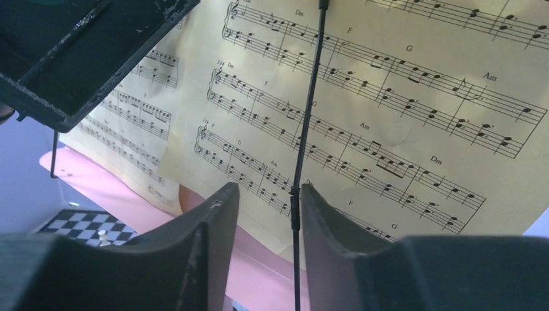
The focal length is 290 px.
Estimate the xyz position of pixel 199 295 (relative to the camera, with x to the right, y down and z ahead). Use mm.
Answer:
(-21, 39, 78)

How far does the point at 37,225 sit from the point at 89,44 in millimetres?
1059

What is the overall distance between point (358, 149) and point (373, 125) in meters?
0.01

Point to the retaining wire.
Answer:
(304, 129)

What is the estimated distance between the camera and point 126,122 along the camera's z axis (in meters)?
0.25

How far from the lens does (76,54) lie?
0.12 m

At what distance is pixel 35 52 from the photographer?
0.12m

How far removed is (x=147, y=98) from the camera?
22.7cm

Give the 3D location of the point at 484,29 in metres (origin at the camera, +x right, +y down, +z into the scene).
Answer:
(0.081, -0.049, 0.107)

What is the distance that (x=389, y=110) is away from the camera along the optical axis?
130 millimetres

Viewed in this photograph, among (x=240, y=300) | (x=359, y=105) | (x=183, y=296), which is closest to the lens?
(x=183, y=296)

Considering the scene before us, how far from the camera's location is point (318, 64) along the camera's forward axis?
0.14 m

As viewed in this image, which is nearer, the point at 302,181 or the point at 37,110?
the point at 37,110

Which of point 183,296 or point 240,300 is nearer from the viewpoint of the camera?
point 183,296

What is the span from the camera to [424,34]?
118 millimetres

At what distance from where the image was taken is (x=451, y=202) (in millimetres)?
119

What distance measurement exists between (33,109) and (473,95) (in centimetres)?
17.8

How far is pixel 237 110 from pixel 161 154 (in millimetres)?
88
